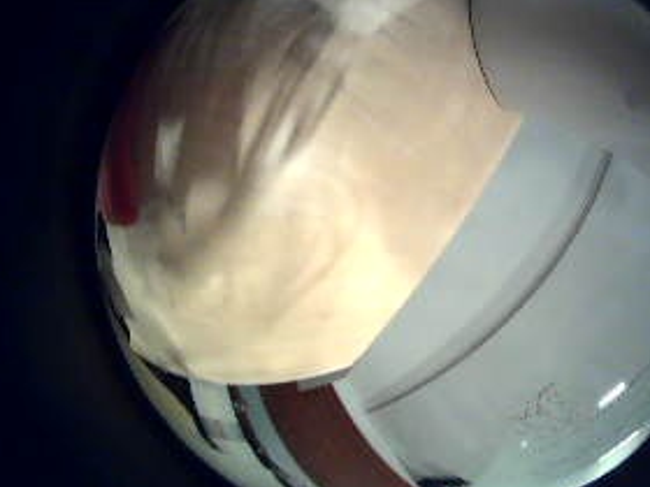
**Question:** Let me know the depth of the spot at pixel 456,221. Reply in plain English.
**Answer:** It's about 0.161m away.

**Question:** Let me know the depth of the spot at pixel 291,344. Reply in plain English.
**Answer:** It's about 0.224m away.

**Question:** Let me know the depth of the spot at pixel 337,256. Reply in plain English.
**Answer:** It's about 0.147m away.

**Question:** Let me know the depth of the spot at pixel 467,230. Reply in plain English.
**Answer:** It's about 0.482m away.

